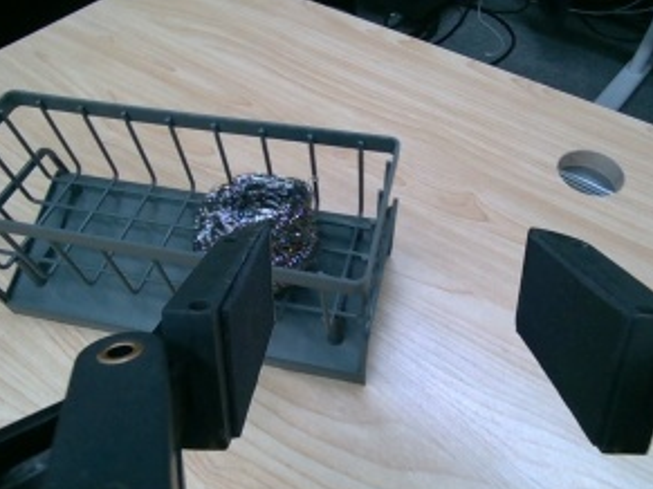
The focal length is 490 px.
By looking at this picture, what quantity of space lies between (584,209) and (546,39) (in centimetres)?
151.6

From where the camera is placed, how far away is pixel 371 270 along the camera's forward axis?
19.6 centimetres

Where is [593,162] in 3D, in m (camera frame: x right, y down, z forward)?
(0.216, -0.066, 0.380)

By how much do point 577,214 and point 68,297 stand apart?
1.126ft

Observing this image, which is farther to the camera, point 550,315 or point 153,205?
point 153,205

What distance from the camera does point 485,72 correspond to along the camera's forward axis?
0.445m

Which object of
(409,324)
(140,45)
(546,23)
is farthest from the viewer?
(546,23)

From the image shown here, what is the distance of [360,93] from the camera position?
1.434 ft

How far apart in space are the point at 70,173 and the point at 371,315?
225 mm

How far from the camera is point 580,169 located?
0.384 m

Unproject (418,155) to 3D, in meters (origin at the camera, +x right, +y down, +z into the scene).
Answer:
(0.073, -0.070, 0.384)

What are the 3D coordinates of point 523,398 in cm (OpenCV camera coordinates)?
(11.0, 8.5, 26.3)

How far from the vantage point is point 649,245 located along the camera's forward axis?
31.9 centimetres

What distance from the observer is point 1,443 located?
0.064m

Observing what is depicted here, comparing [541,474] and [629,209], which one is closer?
[541,474]

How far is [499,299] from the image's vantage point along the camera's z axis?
301mm

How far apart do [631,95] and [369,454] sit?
1545 mm

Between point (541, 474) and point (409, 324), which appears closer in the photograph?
point (541, 474)

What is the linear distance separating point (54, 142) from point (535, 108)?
0.408 m

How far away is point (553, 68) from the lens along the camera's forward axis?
1.485 meters

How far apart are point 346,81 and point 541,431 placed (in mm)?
332

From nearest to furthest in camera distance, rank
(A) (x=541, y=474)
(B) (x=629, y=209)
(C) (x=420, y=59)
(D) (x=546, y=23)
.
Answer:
(A) (x=541, y=474), (B) (x=629, y=209), (C) (x=420, y=59), (D) (x=546, y=23)

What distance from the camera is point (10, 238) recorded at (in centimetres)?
24.8
